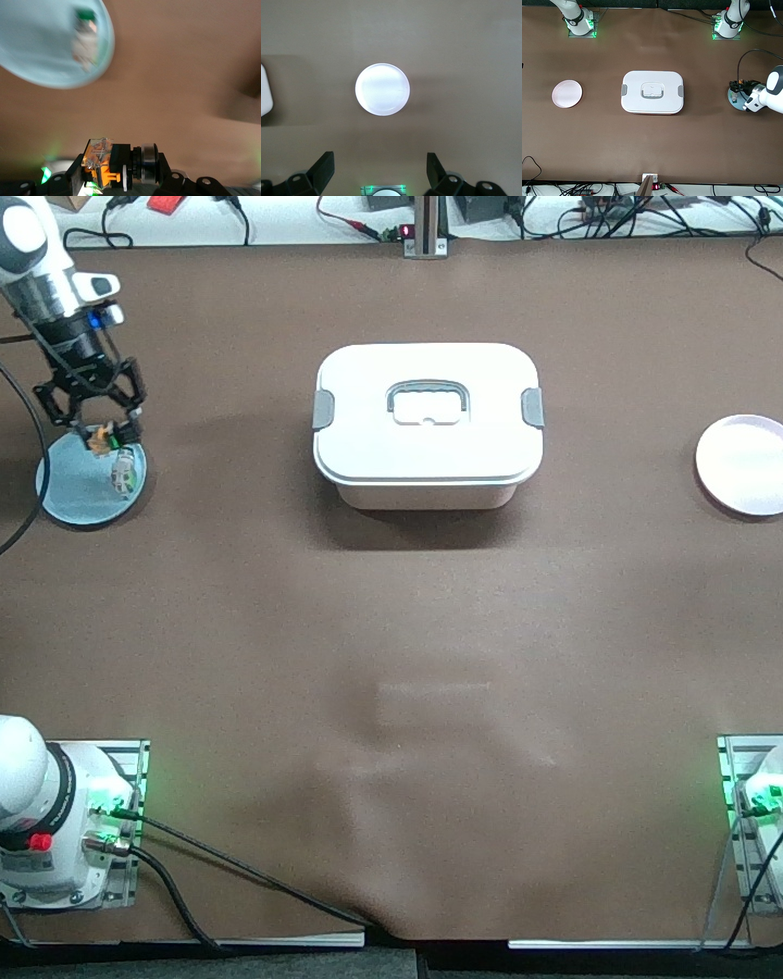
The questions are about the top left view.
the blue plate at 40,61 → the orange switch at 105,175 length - 221 mm.
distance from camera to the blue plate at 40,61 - 258 mm.
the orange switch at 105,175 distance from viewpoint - 128 mm.
